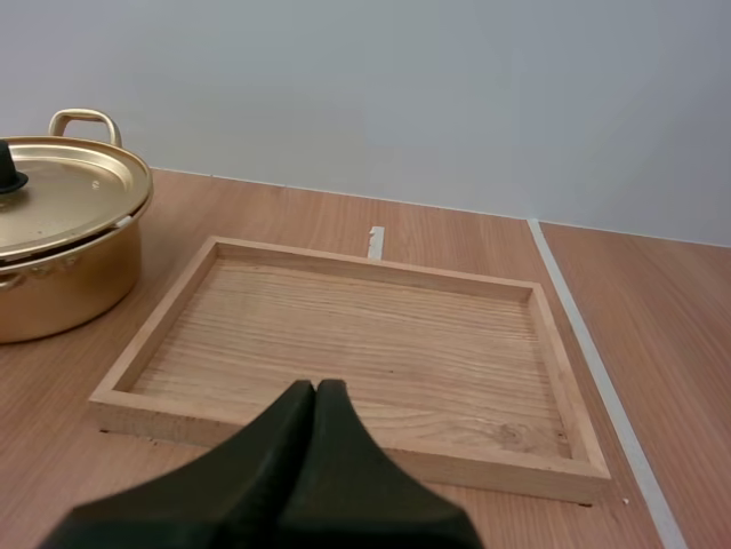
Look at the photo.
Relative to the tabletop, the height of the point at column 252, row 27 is 15.0 centimetres.
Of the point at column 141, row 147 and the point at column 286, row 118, the point at column 286, row 118 is higher.
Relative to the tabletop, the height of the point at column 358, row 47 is 14.6 centimetres.
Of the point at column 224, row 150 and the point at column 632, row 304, the point at column 224, row 150 is higher.
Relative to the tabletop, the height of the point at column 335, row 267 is 1.6 centimetres.
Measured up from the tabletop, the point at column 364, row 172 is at 2.7 centimetres.
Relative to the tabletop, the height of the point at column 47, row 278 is 5.2 centimetres.
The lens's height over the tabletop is 21.7 centimetres.
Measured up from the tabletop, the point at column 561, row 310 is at 0.0 centimetres.
